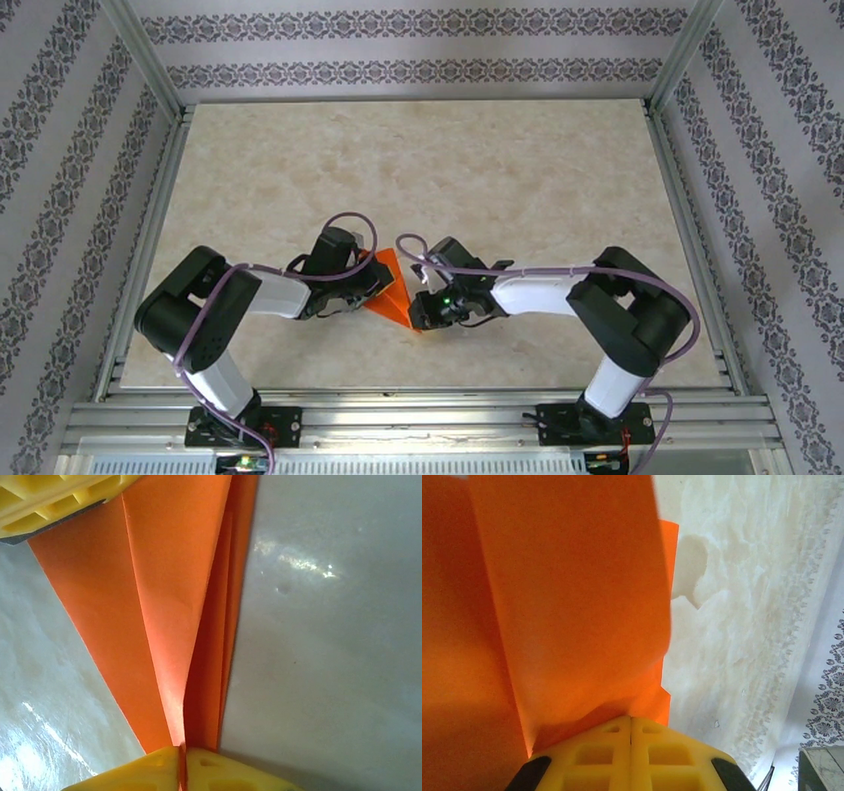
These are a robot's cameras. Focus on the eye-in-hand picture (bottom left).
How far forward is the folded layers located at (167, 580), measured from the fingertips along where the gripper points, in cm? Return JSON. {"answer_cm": 1.6}
